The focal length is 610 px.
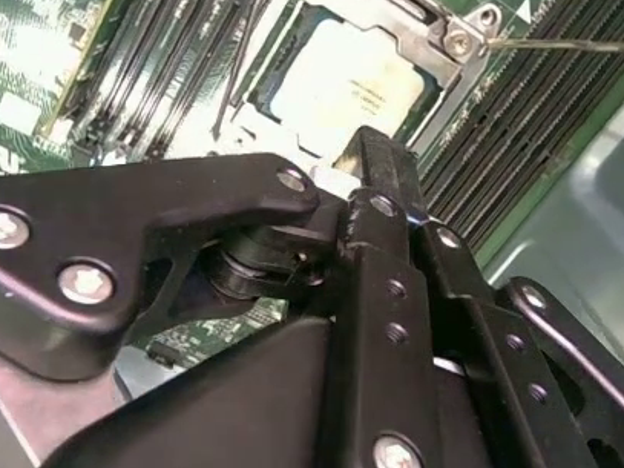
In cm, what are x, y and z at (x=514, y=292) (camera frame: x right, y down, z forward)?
(4.0, 1.1, 11.9)

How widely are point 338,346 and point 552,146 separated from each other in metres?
0.176

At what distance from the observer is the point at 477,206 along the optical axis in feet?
0.786

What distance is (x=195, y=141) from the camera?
224 millimetres

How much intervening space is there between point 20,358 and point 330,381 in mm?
36

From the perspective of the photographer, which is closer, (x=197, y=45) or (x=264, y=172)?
(x=264, y=172)

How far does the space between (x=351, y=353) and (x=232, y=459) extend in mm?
20

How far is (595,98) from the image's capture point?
217 mm

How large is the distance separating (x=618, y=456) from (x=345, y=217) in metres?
0.062

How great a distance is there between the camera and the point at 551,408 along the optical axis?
8.3 cm

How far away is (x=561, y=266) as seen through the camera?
217 mm

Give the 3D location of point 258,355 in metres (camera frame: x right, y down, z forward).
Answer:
(-0.007, 0.015, 0.079)

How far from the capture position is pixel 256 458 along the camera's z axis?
66 mm

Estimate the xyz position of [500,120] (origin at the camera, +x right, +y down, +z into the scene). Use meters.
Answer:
(0.070, -0.042, 0.221)

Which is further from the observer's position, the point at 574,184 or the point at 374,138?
the point at 574,184

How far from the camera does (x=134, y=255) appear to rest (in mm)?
77

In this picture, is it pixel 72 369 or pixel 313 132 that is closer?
pixel 72 369

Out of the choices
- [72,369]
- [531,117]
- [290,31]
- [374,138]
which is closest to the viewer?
[72,369]

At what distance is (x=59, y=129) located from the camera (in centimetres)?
20.2

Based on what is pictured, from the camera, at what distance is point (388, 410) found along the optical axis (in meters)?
0.070

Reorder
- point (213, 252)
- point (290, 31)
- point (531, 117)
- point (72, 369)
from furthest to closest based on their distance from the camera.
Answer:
point (531, 117)
point (290, 31)
point (213, 252)
point (72, 369)

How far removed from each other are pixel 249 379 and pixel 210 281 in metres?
0.038

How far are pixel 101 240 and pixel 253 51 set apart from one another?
144mm
